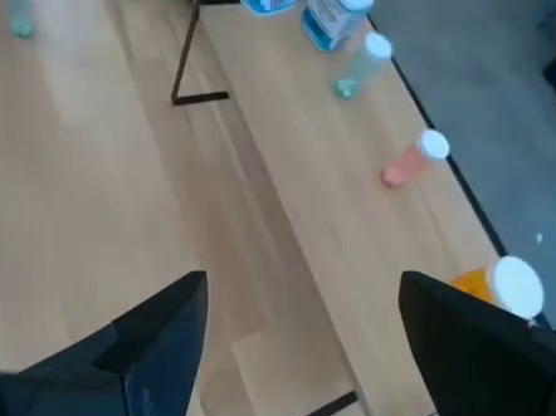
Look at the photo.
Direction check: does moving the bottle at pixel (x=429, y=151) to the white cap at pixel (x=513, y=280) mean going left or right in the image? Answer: Right.
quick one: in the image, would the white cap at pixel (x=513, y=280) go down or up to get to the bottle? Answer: Up.
